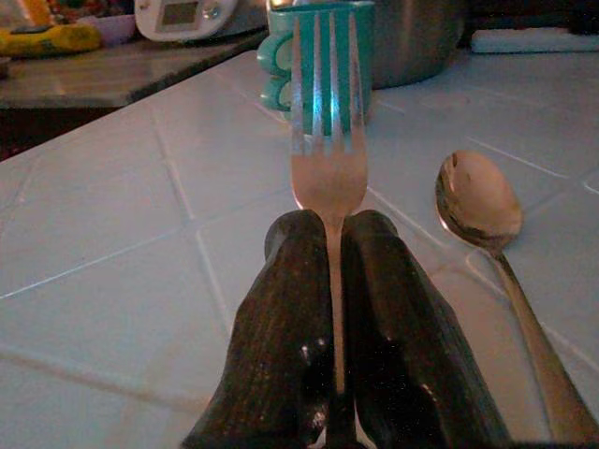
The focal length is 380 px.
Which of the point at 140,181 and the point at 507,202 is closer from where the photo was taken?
the point at 507,202

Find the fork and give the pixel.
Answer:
[327,149]

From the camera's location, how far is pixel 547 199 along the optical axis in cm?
20.0

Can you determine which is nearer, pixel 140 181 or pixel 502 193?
pixel 502 193

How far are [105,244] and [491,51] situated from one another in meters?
0.524

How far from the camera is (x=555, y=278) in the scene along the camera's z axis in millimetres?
152

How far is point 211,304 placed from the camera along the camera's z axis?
6.18 inches

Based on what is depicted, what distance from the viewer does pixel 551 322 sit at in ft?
0.441

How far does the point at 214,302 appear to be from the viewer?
0.158 metres

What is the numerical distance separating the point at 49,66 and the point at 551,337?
3.244 ft

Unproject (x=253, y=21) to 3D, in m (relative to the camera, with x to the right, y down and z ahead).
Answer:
(-0.097, -0.450, 0.862)

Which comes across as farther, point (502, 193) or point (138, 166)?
point (138, 166)

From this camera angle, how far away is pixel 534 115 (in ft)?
0.999

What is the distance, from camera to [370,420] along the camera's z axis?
0.065 metres

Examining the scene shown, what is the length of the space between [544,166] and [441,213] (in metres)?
0.097

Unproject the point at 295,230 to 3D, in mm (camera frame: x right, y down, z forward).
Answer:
(0, 2, 83)

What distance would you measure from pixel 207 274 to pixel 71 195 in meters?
0.146

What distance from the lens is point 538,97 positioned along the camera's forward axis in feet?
1.113
